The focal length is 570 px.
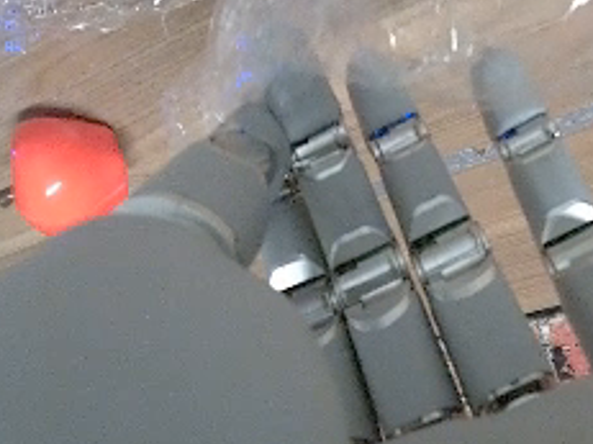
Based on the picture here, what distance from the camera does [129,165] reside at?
1.201ft

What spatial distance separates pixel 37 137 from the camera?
1.008ft

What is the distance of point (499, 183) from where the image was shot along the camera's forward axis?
0.384 metres

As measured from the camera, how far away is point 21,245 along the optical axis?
17.11 inches

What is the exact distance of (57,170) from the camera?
11.90 inches

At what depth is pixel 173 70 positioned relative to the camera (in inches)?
12.12

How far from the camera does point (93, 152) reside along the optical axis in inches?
12.41
